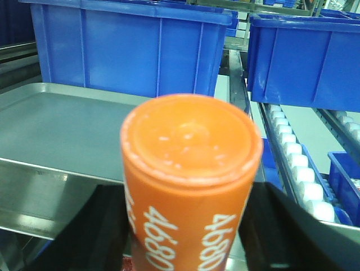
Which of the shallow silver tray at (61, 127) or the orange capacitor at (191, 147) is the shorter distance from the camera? the orange capacitor
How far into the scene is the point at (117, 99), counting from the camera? 50.0 centimeters
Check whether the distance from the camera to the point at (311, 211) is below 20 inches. yes
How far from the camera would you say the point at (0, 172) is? 28.2 centimeters
